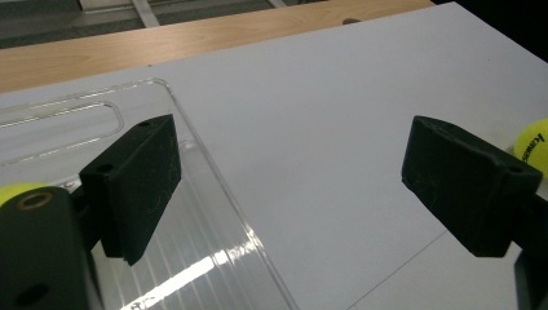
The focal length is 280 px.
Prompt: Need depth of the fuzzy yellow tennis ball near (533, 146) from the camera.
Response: 28.8 centimeters

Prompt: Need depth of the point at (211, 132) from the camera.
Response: 26.9 centimeters

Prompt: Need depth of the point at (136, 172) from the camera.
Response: 7.3 centimeters

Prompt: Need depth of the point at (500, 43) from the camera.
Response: 49.5 centimeters

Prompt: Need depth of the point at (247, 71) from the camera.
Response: 33.1 centimeters

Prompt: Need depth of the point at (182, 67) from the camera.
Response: 31.6 centimeters

